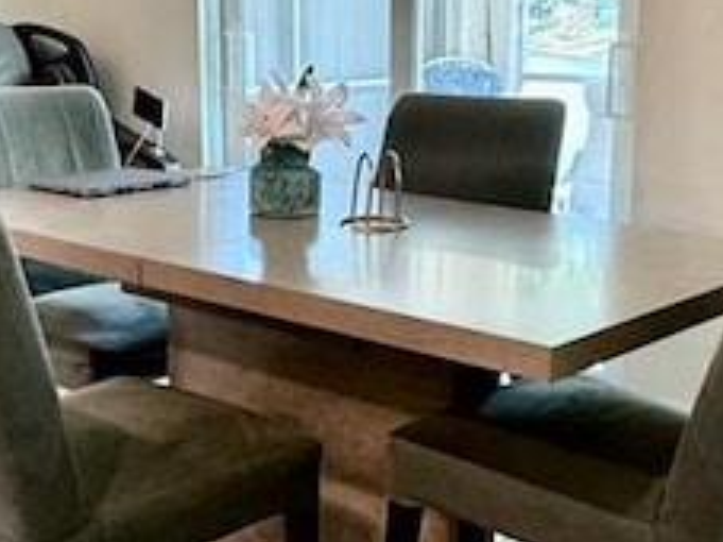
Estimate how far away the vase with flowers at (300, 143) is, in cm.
221.1
